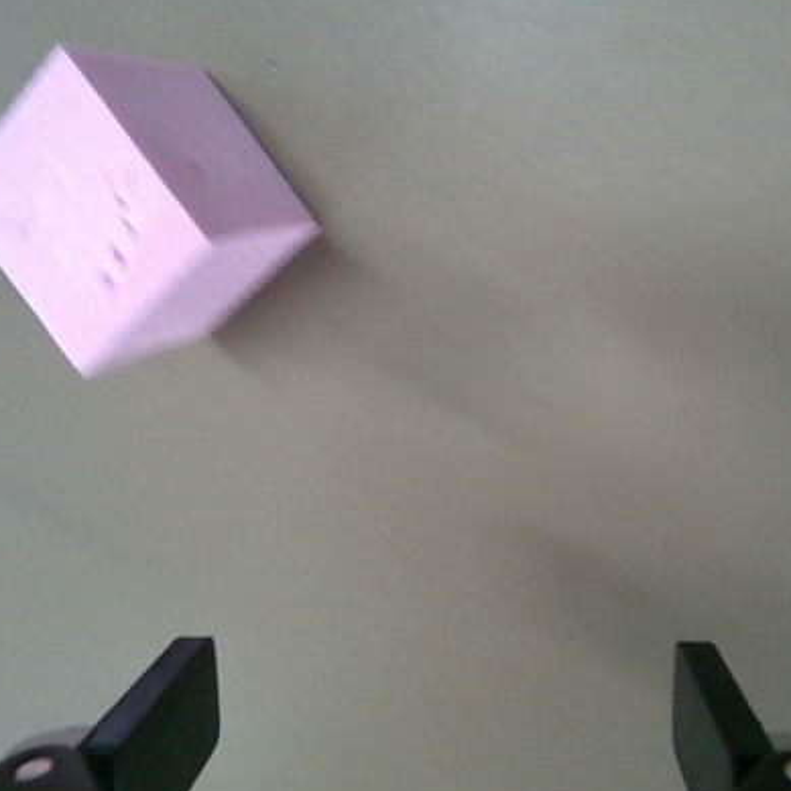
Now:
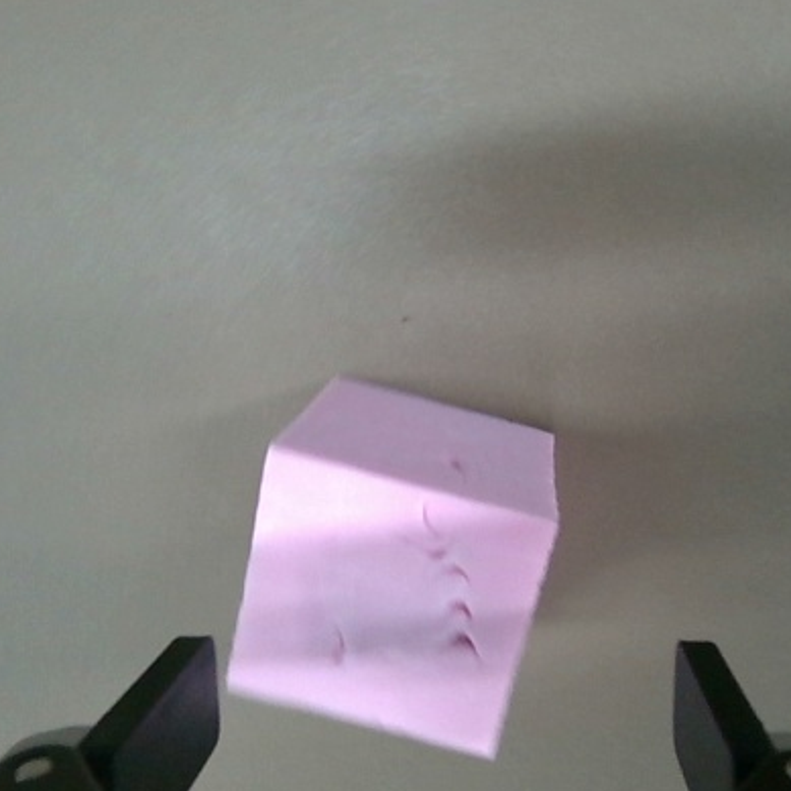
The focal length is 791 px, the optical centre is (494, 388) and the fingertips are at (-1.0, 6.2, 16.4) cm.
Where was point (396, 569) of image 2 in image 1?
[92, 196]
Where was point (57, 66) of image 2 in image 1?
out of view
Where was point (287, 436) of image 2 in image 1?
[90, 53]
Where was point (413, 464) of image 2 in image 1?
[161, 141]
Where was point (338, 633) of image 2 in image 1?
[32, 213]
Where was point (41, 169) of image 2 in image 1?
out of view
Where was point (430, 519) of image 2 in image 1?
[129, 175]
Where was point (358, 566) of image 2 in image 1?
[70, 174]
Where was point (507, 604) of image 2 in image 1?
[146, 274]
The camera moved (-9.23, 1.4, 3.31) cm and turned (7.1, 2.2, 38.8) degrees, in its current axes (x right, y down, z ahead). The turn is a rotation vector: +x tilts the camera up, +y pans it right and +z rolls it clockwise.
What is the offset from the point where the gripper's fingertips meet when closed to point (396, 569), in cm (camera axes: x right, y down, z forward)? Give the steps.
Match in image 1: (92, 196)
Lens distortion: small
With the camera's turn undone = (92, 196) rotated by (-7.1, -2.2, -38.8) degrees = (55, 595)
Parallax in x = 55 - 396 = -341 px
Pixels from centre = 55 - 494 = -439 px
Depth = (focal length × move right - pixels from centre × move ahead) / parallax = (791 × (-9.23) - (-439) × 3.31) / (-341) = (-7300.93 - (-1453.09)) / (-341) = -5847.84 / (-341) = 17.1 cm
Right of the camera = (x - centre x) × depth / focal length = (396 - 494) × 17.1 / 791 = -2.1 cm
Down from the camera = (y - centre y) × depth / focal length = (569 - 388) × 17.1 / 791 = 3.9 cm
From the fingertips = (right, down, depth) - fingertips = (-2.1, 3.9, 17.1) - (-1.0, 6.2, 16.4) = (-1.1, -2.3, 0.7) cm
Is that point where the fingertips would close? no
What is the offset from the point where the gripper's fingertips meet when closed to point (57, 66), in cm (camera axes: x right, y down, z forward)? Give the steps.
Match in image 1: out of view, so can't triangulate
Depth by eye ≈ 20.3 cm
Right of the camera ≈ -11.3 cm
Down from the camera ≈ -8.4 cm
From the fingertips = (right, down, depth) - fingertips = (-11.3, -8.4, 20.3) - (-1.0, 6.2, 16.4) = (-10.3, -14.6, 3.9) cm
Is that point where the fingertips would close? no
